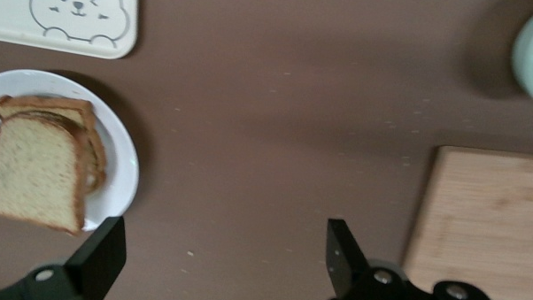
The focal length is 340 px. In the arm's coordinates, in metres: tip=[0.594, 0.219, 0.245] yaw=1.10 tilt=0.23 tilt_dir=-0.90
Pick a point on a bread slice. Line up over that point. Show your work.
Bread slice: at (38, 158)
Spot straight below the gripper: (260, 84)
Gap right in the image ≈ -0.250 m
Gap up in the image ≈ -0.072 m
Image right, in the arm's axes = (cos(yaw), sin(yaw)) = (cos(1.10), sin(1.10)) = (0.454, 0.891)
Image up, in the arm's axes = (-sin(yaw), cos(yaw)) = (-0.891, 0.454)
Move = gap right · image right + gap up · image up = -0.250 · (0.454, 0.891) + (-0.072) · (-0.891, 0.454) = (-0.049, -0.255) m
Goal = tip + move = (0.594, 0.219) + (-0.049, -0.255) = (0.545, -0.036) m
Distance to move = √((-0.049)² + (-0.255)²) = 0.260 m
Lined up to begin with (within 0.02 m)? 0.260 ≥ 0.02, so no
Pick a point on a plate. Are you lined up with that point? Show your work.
Plate: at (112, 198)
Spot straight below the gripper: (260, 84)
Gap right in the image ≈ -0.193 m
Gap up in the image ≈ -0.151 m
Image right, in the arm's axes = (cos(yaw), sin(yaw)) = (cos(1.10), sin(1.10)) = (0.454, 0.891)
Image up, in the arm's axes = (-sin(yaw), cos(yaw)) = (-0.891, 0.454)
Move = gap right · image right + gap up · image up = -0.193 · (0.454, 0.891) + (-0.151) · (-0.891, 0.454) = (0.047, -0.241) m
Goal = tip + move = (0.594, 0.219) + (0.047, -0.241) = (0.641, -0.022) m
Distance to move = √(0.047² + (-0.241)²) = 0.246 m
Lined up (within 0.02 m)? 0.246 ≥ 0.02, so no
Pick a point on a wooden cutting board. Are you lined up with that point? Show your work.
Wooden cutting board: at (473, 235)
Spot straight below the gripper: (260, 84)
Gap right in the image ≈ 0.268 m
Gap up in the image ≈ -0.190 m
Image right, in the arm's axes = (cos(yaw), sin(yaw)) = (cos(1.10), sin(1.10)) = (0.454, 0.891)
Image up, in the arm's axes = (-sin(yaw), cos(yaw)) = (-0.891, 0.454)
Move = gap right · image right + gap up · image up = 0.268 · (0.454, 0.891) + (-0.190) · (-0.891, 0.454) = (0.291, 0.153) m
Goal = tip + move = (0.594, 0.219) + (0.291, 0.153) = (0.885, 0.372) m
Distance to move = √(0.291² + 0.153²) = 0.329 m
Lined up (within 0.02 m)? 0.329 ≥ 0.02, so no
